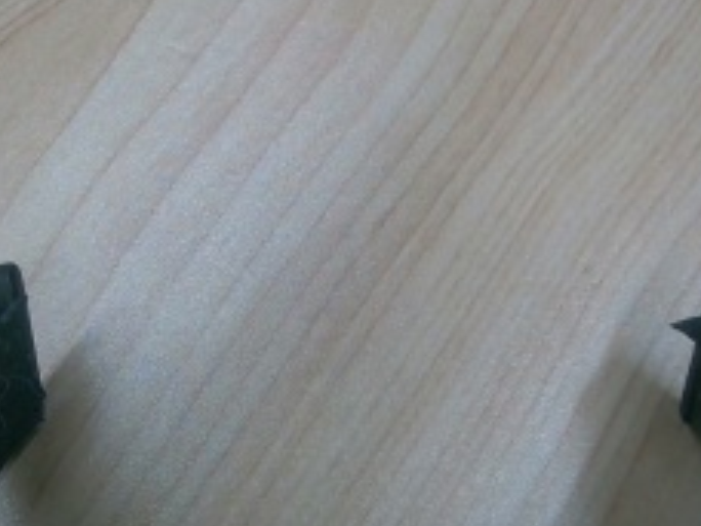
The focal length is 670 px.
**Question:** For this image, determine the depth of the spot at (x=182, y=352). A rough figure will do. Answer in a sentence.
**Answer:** The photo places the spot at (x=182, y=352) at a depth of 0.10 meters.

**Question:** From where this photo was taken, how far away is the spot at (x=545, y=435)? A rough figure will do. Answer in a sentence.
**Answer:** The spot at (x=545, y=435) is at a depth of 0.09 meters.

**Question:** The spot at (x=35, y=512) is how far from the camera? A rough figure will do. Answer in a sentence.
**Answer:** The spot at (x=35, y=512) has a depth from the camera of 0.09 meters.

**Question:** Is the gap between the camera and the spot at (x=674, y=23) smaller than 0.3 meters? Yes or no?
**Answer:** yes

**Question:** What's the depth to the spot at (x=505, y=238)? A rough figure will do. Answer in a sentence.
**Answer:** From where the picture was taken, the spot at (x=505, y=238) is about 0.11 meters away.

